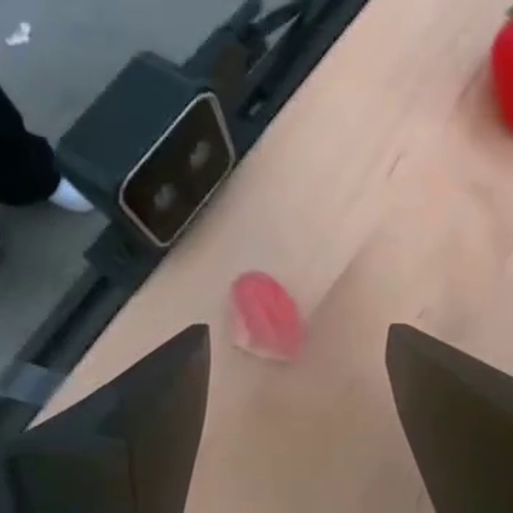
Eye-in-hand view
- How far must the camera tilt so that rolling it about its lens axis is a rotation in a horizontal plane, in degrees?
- 18°
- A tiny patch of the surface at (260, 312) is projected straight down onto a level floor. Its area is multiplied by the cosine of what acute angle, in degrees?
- 5°
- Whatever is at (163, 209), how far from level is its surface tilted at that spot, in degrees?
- 81°
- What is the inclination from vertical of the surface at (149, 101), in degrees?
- 89°
